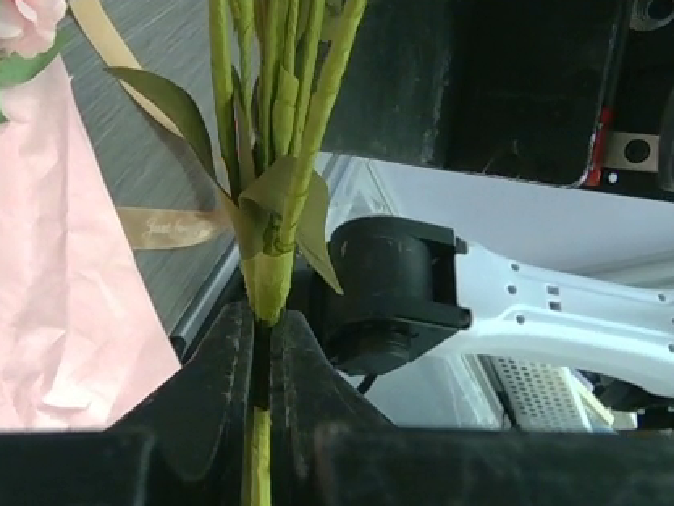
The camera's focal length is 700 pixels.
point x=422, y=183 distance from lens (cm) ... 75.8
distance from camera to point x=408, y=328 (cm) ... 40.1
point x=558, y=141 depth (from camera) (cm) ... 17.4
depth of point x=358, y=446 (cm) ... 4.0
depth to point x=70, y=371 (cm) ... 33.6
